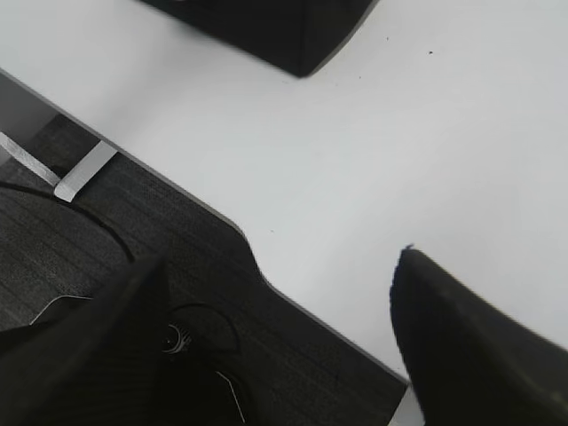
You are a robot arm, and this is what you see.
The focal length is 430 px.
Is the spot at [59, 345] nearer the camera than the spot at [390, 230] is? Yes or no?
yes
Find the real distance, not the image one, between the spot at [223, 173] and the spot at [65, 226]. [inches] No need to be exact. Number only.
33
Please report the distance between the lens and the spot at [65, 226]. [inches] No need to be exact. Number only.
41
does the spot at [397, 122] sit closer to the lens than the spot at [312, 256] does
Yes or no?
no
